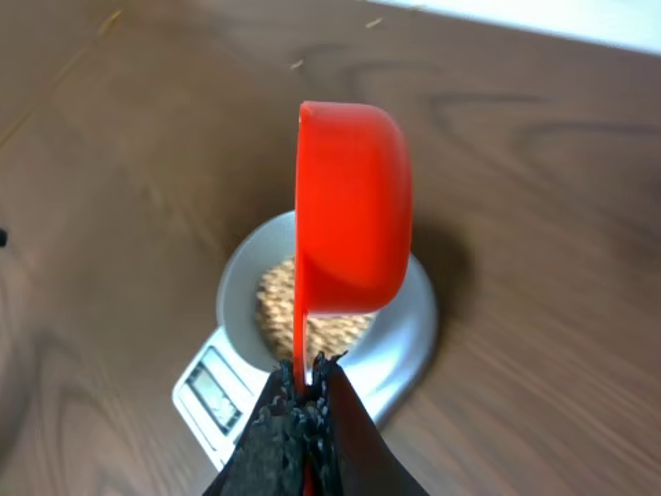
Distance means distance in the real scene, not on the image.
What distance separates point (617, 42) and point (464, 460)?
347mm

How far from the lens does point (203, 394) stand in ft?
1.21

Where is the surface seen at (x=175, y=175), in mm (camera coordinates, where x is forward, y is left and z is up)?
(539, 192, 90)

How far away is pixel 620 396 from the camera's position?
27.9 centimetres

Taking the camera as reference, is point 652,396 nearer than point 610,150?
Yes

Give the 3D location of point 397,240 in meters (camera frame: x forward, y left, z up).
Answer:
(0.110, -0.016, 0.002)

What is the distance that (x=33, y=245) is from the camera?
1.975ft

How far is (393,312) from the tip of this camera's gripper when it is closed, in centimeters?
22.5

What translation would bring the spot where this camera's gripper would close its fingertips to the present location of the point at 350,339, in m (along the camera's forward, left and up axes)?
(0.211, -0.021, -0.028)

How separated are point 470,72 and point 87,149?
1.819 ft

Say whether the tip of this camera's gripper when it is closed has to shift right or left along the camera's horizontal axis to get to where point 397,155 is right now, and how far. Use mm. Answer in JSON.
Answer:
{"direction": "right", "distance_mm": 25}

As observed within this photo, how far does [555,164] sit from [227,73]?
42.4 centimetres

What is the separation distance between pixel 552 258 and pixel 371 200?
26.7cm

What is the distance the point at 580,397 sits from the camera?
286 millimetres

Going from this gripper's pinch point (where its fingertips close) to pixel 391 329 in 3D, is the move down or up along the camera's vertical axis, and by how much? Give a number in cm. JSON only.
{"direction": "down", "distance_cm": 2.1}

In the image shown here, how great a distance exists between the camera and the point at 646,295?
29.6cm

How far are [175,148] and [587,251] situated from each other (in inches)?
18.46

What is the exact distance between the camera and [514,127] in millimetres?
385

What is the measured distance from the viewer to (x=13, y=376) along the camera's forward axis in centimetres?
50.0

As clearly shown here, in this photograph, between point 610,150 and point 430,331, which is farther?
point 610,150

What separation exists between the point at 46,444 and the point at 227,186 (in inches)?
12.95

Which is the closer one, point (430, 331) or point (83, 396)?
point (430, 331)

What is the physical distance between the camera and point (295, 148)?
1.562 feet

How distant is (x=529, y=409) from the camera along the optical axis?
293 mm

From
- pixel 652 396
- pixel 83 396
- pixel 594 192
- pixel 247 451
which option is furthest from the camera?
pixel 83 396

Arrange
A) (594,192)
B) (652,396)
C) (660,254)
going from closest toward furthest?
1. (652,396)
2. (660,254)
3. (594,192)

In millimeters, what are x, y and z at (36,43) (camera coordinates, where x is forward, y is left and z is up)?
(759, 532, 371)
